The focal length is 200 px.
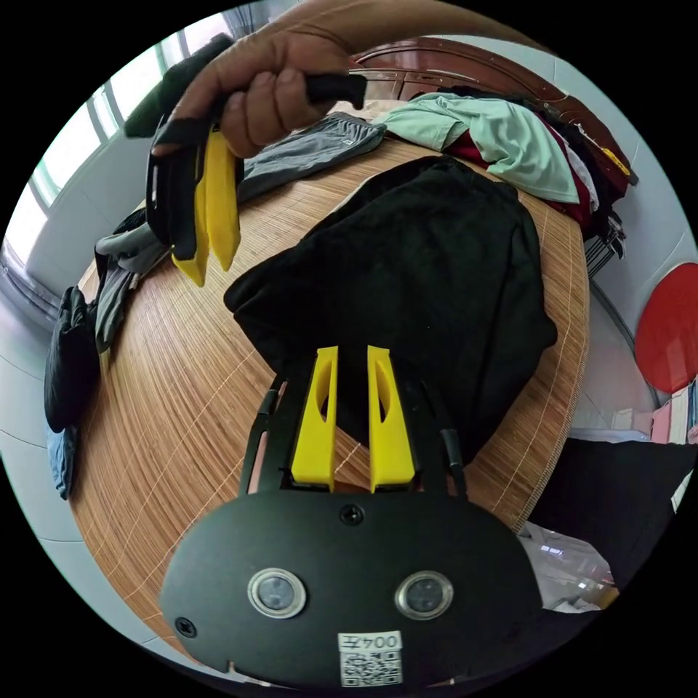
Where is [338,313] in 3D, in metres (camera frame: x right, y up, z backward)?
(-0.012, 0.040, -0.197)

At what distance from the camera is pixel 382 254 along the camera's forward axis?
217mm

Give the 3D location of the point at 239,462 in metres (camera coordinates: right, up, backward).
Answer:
(-0.107, -0.102, -0.165)

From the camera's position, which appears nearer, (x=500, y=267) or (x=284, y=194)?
(x=500, y=267)

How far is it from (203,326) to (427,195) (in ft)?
1.177

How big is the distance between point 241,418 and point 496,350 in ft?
0.825

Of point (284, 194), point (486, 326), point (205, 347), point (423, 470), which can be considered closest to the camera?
point (423, 470)

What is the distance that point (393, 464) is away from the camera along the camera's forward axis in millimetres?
65

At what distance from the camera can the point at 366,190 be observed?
246 millimetres

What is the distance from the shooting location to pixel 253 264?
0.250m

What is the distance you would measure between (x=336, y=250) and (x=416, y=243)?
96 mm

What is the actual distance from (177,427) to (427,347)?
11.31 inches

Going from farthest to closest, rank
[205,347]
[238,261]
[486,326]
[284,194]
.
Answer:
[284,194] → [238,261] → [205,347] → [486,326]

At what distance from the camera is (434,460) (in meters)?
0.065

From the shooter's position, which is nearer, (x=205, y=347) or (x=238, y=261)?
(x=205, y=347)

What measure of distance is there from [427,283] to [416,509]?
0.204 meters

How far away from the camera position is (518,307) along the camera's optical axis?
17.1cm

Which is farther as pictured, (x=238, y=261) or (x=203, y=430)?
(x=238, y=261)

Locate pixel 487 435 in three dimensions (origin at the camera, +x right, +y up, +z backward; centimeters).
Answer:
(11.7, -6.8, -14.5)

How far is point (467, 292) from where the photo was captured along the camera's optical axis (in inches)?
7.50

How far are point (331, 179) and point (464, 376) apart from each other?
42.4cm

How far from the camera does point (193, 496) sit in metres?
0.153

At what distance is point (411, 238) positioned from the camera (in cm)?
21.9
